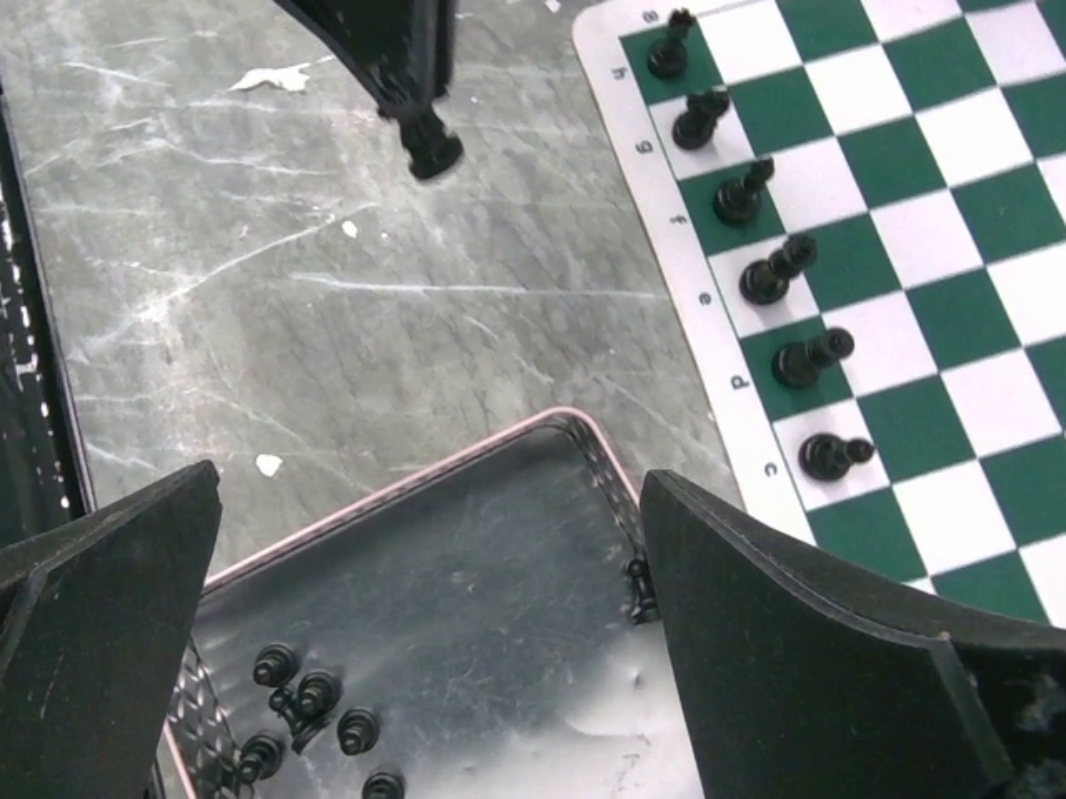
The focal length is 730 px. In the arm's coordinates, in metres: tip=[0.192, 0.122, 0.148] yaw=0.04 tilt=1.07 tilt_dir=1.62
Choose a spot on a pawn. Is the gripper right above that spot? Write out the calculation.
Pawn: pixel (801, 362)
Where the gripper would land: (452, 513)
Error right in the image ≈ 0.138 m
Error up in the image ≈ 0.059 m
Image right, in the arm's axes = (cos(yaw), sin(yaw)) = (cos(0.04), sin(0.04)) = (0.999, 0.040)
Image up, in the arm's axes = (-sin(yaw), cos(yaw)) = (-0.040, 0.999)
Move = error right × image right + error up × image up = 0.138 × (0.999, 0.040) + 0.059 × (-0.040, 0.999) = (0.136, 0.064) m
New position = tip + move = (0.192, 0.122) + (0.136, 0.064) = (0.328, 0.186) m
Distance to move = √(0.136² + 0.064²) = 0.150 m
Lined up (within 0.02 m)? 0.150 ≥ 0.02, so no
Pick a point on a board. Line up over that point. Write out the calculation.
Board: pixel (943, 115)
Where the gripper would land: (452, 513)
Error right in the image ≈ 0.216 m
Error up in the image ≈ 0.172 m
Image right, in the arm's axes = (cos(yaw), sin(yaw)) = (cos(0.04), sin(0.04)) = (0.999, 0.040)
Image up, in the arm's axes = (-sin(yaw), cos(yaw)) = (-0.040, 0.999)
Move = error right × image right + error up × image up = 0.216 × (0.999, 0.040) + 0.172 × (-0.040, 0.999) = (0.209, 0.180) m
New position = tip + move = (0.192, 0.122) + (0.209, 0.180) = (0.401, 0.302) m
Distance to move = √(0.209² + 0.180²) = 0.276 m
Lined up already (within 0.02 m)? 0.276 ≥ 0.02, so no
